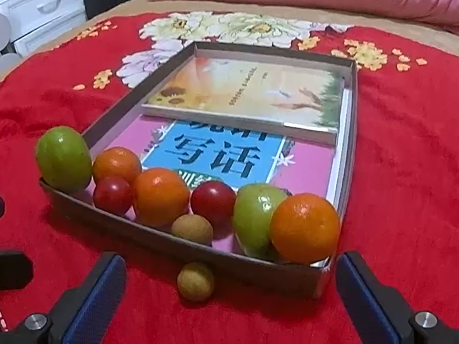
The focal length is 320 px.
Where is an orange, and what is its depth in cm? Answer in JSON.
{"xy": [304, 231], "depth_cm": 15.2}
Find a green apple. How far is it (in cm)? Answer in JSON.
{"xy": [62, 154], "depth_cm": 20.3}
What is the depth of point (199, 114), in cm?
30.9
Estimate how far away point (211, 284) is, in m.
0.18
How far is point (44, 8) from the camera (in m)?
1.16
